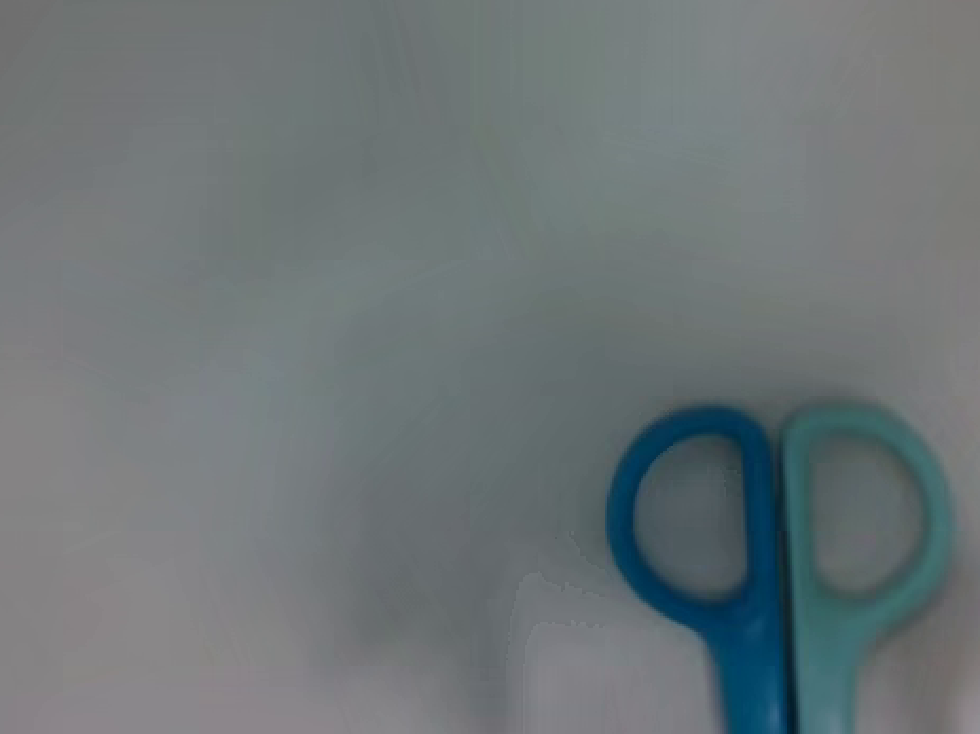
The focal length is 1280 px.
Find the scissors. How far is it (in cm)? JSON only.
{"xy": [830, 627], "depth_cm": 19.6}
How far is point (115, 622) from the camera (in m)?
0.209
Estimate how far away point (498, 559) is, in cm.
20.5
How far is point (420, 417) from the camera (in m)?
0.207
